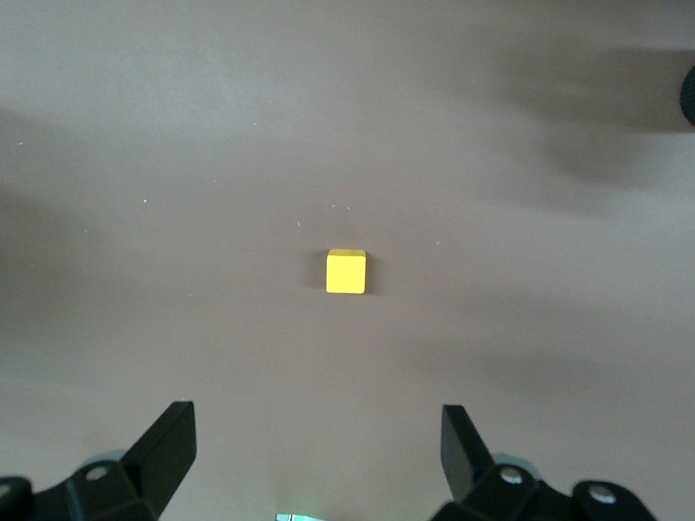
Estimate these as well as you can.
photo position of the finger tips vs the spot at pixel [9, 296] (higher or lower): Lower.
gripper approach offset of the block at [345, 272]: 15.0 in.
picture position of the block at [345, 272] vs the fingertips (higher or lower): Higher.
